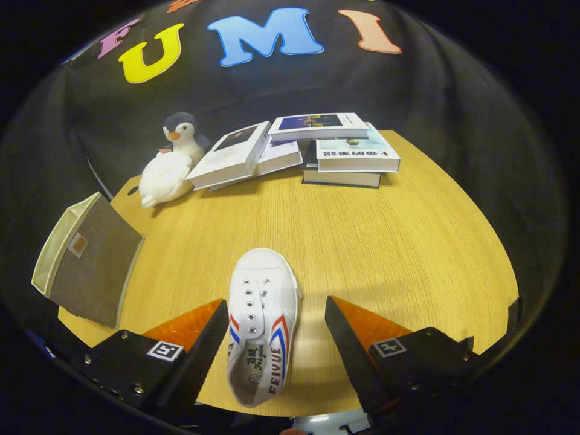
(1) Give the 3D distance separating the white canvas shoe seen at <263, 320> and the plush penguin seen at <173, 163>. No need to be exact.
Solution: Around 46 cm.
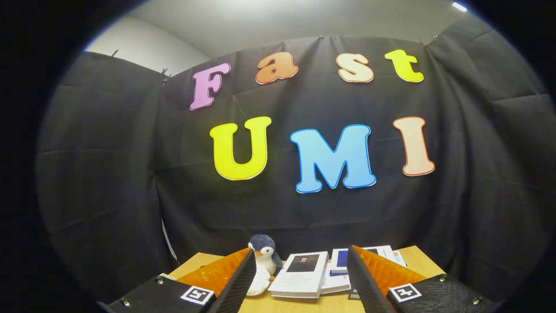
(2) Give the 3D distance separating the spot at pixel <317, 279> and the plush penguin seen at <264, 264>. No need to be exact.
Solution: Around 22 cm.
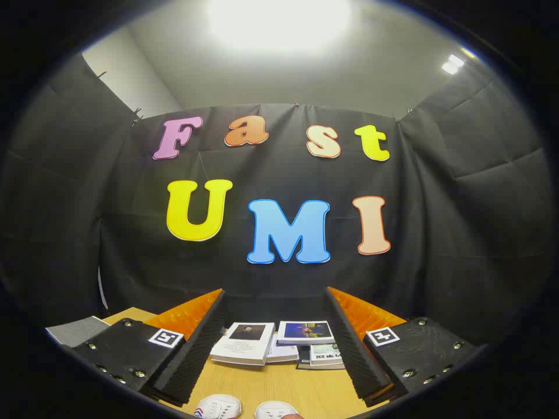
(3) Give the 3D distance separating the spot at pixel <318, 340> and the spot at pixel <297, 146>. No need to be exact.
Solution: Around 96 cm.
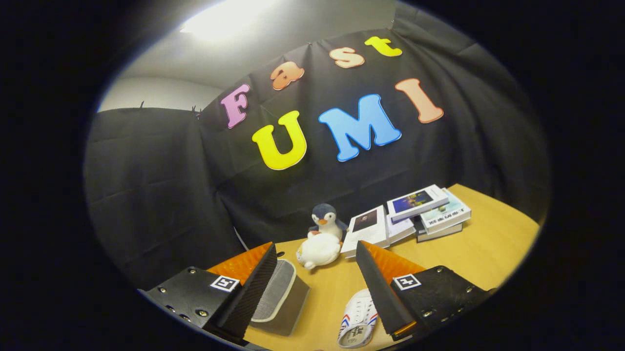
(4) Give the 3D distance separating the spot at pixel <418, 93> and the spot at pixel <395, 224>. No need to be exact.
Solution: Around 78 cm.
